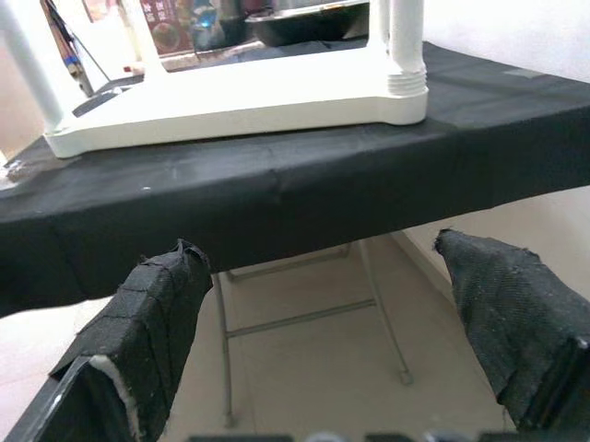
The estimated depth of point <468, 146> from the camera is 406 millimetres.
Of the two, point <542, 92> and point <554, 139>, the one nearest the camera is point <554, 139>.
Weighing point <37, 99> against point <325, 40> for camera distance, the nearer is point <37, 99>.
